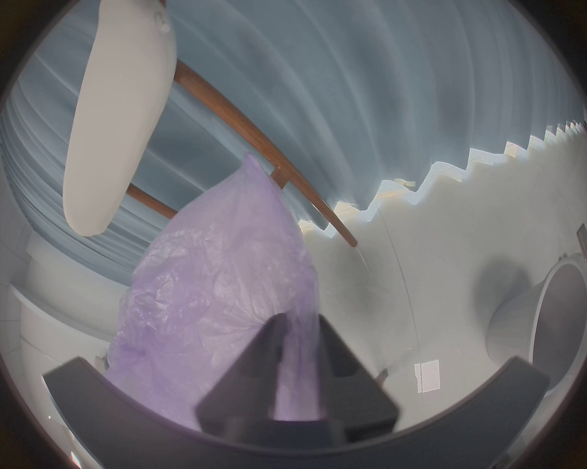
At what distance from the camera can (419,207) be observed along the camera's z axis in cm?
45.3

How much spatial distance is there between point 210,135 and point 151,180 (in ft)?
0.71

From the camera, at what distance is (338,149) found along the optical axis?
32.2 cm

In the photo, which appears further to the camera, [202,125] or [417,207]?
[417,207]

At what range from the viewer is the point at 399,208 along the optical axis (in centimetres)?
50.0

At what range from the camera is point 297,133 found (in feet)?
1.05

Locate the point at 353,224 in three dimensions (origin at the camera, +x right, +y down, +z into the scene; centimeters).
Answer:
(22.8, -4.3, 58.1)

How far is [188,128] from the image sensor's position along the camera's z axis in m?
0.31

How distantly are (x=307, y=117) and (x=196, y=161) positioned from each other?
1.067 ft

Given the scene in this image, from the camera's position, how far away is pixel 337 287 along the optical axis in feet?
1.64

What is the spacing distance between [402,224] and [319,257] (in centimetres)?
32.2

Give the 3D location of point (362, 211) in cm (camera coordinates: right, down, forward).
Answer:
(26.7, -9.3, 58.1)

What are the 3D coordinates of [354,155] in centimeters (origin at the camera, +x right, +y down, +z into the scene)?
(15.4, -20.3, 35.9)

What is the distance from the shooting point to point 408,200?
0.49 m

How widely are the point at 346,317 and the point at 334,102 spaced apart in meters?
0.56

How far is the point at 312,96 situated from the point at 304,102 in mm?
18

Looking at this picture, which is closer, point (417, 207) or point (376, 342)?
point (376, 342)

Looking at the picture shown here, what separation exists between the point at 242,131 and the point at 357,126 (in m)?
0.29

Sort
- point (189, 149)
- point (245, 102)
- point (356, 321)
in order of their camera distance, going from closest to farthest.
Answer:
point (245, 102) → point (189, 149) → point (356, 321)

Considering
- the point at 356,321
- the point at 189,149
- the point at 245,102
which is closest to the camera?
the point at 245,102

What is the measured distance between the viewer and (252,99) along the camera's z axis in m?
0.26

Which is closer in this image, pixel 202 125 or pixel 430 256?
pixel 202 125

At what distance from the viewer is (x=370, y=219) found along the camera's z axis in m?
0.55
